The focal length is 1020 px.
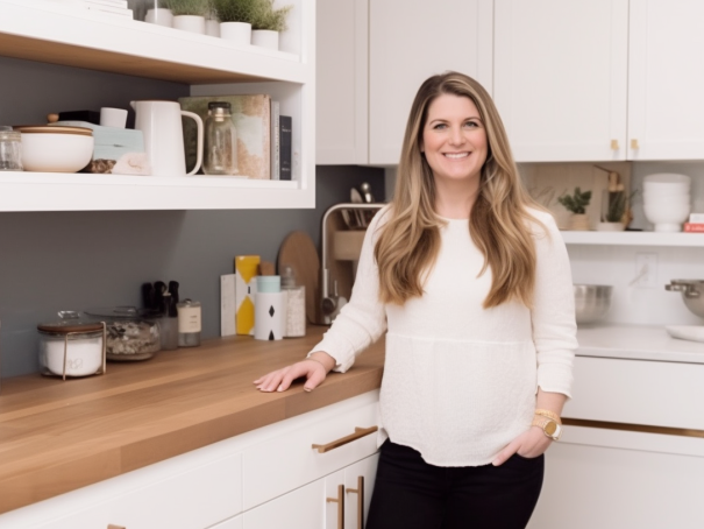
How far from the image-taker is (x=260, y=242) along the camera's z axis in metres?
3.33

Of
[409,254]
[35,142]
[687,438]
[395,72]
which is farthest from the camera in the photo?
[395,72]

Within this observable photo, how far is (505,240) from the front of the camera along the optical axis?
2.34 meters

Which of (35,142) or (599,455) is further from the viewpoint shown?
(599,455)

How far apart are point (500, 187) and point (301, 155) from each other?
24.6 inches

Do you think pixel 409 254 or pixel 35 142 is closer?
pixel 35 142

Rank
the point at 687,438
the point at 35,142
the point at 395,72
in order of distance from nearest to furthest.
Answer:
the point at 35,142 < the point at 687,438 < the point at 395,72

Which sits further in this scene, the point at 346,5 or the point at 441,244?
the point at 346,5

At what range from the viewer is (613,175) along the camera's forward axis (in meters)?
3.75

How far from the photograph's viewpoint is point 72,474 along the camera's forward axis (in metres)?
1.63

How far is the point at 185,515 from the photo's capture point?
189 centimetres

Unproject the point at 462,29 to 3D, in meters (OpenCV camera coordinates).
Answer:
(0.39, -0.83, 3.58)

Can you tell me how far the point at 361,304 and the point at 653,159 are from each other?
136 cm

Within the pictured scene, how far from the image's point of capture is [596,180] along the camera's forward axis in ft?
12.5

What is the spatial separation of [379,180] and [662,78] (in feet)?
4.16

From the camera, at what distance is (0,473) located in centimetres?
154

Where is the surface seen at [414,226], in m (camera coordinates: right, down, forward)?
(0.15, -0.09, 2.43)

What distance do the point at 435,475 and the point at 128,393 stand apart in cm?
74

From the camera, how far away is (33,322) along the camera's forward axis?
244 centimetres

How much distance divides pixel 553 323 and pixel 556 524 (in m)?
1.18

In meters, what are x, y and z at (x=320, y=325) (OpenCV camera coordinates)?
(-0.11, 0.21, 3.46)

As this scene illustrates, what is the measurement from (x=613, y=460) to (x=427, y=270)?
1220 millimetres

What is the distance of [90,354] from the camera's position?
2364 millimetres
